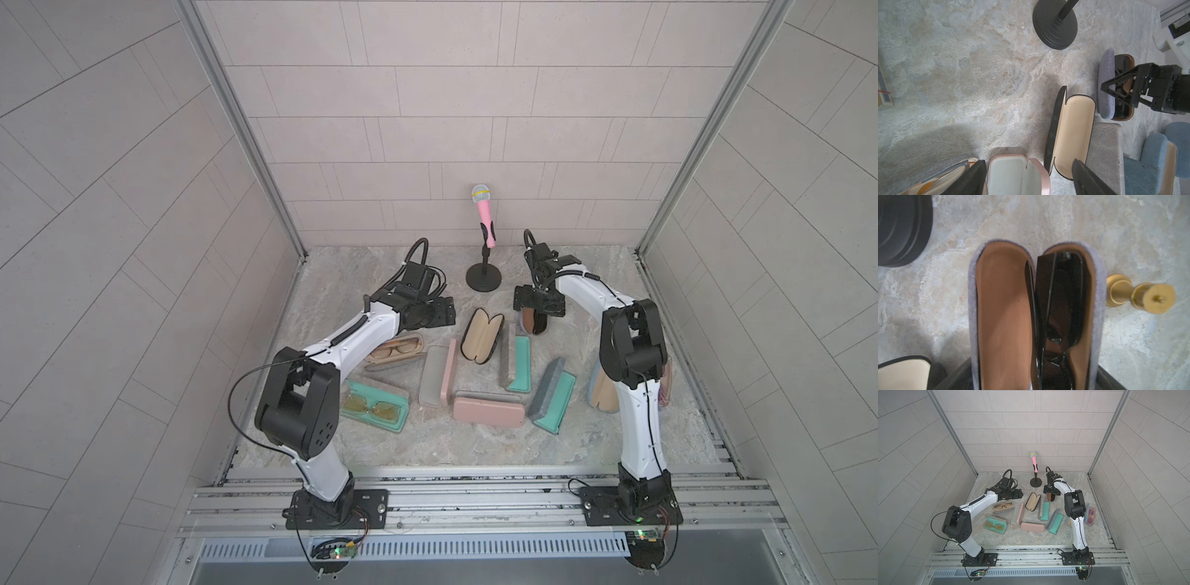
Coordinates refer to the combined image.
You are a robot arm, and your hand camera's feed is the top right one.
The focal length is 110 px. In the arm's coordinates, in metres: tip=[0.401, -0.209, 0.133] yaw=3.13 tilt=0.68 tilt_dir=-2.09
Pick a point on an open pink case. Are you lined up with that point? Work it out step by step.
Open pink case: at (1007, 174)
Where the gripper would land, going straight down: (1006, 138)
Error right in the image ≈ 0.004 m
Error up in the image ≈ -0.059 m
Image right, in the arm's axes = (cos(yaw), sin(yaw)) = (cos(3.13), sin(3.13)) = (-1.000, 0.012)
Image up, in the arm's axes = (-sin(yaw), cos(yaw)) = (-0.012, -1.000)
Move = error right × image right + error up × image up = 0.004 × (-1.000, 0.012) + (-0.059) × (-0.012, -1.000) = (-0.003, 0.059) m
Goal = tip + move = (0.401, -0.209) + (-0.003, 0.059) = (0.398, -0.150) m
Distance to move = √((-0.003)² + 0.059²) = 0.059 m
Lined up (within 0.02 m)? 0.059 ≥ 0.02, so no
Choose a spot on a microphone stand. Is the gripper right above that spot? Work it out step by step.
Microphone stand: at (1055, 25)
Where the gripper would land, going straight down: (1006, 138)
Error right in the image ≈ 0.096 m
Error up in the image ≈ 0.223 m
Image right, in the arm's axes = (cos(yaw), sin(yaw)) = (cos(3.13), sin(3.13)) = (-1.000, 0.012)
Image up, in the arm's axes = (-sin(yaw), cos(yaw)) = (-0.012, -1.000)
Move = error right × image right + error up × image up = 0.096 × (-1.000, 0.012) + 0.223 × (-0.012, -1.000) = (-0.099, -0.222) m
Goal = tip + move = (0.401, -0.209) + (-0.099, -0.222) = (0.302, -0.431) m
Distance to move = √((-0.099)² + (-0.222)²) = 0.243 m
Lined up (within 0.02 m)? 0.243 ≥ 0.02, so no
